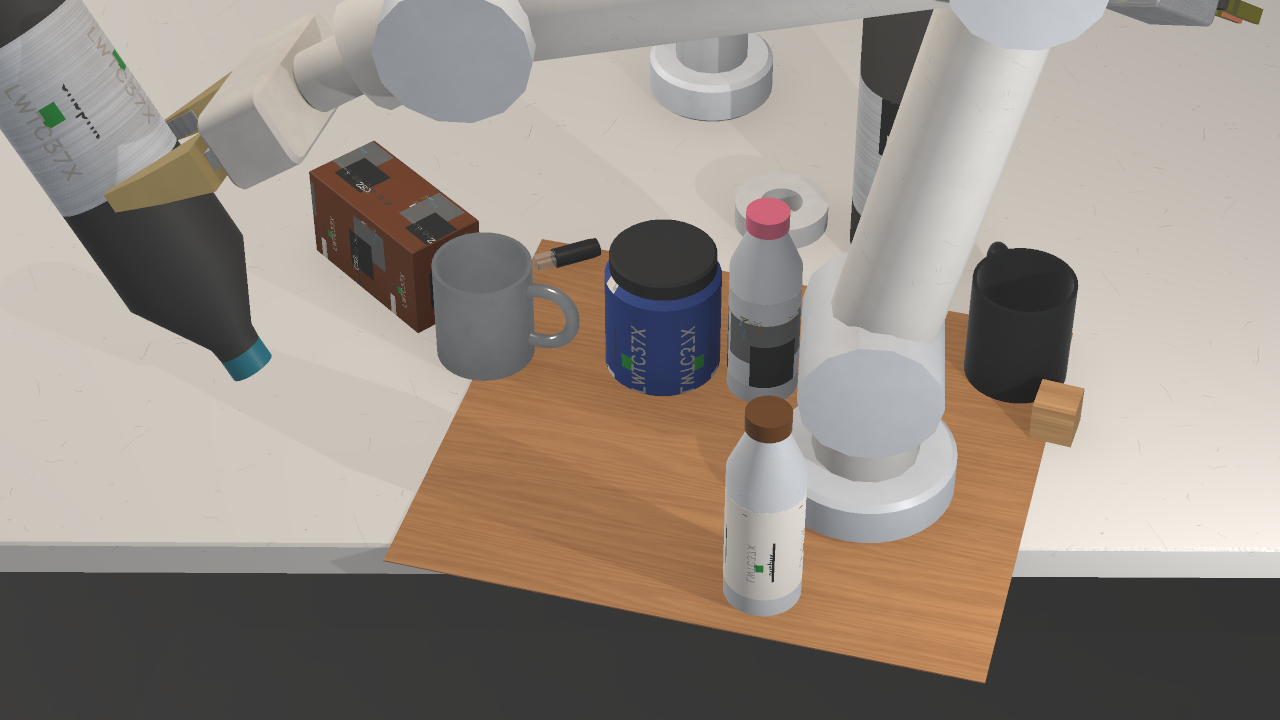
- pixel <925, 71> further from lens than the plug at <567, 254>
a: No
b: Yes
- a
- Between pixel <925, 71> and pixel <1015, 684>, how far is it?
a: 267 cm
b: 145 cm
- b
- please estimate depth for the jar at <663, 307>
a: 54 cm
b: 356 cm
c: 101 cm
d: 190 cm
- d
